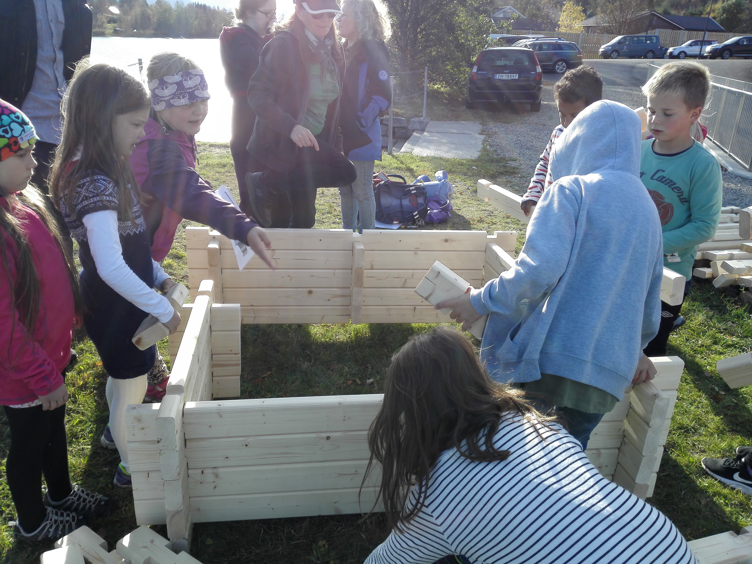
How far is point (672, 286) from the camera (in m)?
2.619
